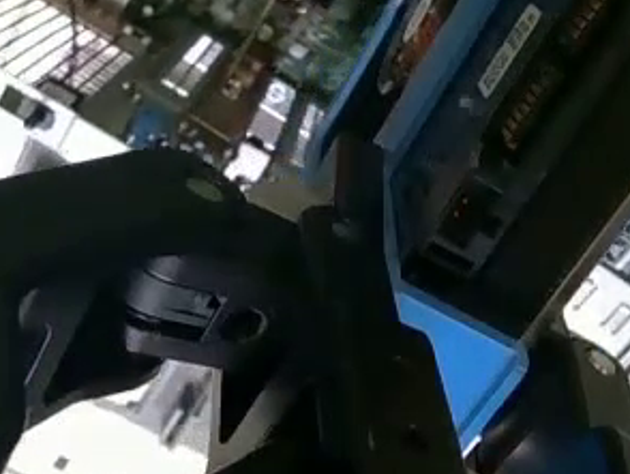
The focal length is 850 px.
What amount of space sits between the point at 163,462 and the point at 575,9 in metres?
0.537

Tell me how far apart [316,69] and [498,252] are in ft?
1.065

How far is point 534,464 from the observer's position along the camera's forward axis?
11.1 centimetres

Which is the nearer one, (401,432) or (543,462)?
(401,432)

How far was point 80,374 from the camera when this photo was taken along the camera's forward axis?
9.7cm

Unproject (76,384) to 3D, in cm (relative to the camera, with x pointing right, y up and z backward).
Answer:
(-2.6, -1.6, -9.6)

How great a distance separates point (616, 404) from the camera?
0.111m

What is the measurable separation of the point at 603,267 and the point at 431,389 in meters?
0.244

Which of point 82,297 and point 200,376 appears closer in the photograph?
point 82,297

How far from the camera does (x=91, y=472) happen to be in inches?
24.09

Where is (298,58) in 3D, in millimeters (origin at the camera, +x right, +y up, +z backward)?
(-7, 91, -437)

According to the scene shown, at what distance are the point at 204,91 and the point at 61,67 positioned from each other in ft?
0.195

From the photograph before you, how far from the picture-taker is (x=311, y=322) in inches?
3.79

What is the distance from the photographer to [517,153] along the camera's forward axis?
0.124 m

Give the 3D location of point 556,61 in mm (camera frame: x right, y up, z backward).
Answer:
(35, 25, -120)

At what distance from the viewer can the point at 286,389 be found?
0.320ft

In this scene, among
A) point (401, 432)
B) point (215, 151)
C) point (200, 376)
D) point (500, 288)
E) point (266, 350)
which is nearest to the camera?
point (401, 432)

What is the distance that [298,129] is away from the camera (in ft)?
1.304

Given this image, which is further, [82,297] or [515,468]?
[515,468]

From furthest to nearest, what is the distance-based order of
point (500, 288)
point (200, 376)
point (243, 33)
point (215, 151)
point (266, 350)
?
1. point (200, 376)
2. point (243, 33)
3. point (215, 151)
4. point (500, 288)
5. point (266, 350)

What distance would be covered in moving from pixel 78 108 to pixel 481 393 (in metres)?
0.225

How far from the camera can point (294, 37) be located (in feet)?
1.420

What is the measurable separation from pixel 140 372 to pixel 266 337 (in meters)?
0.016
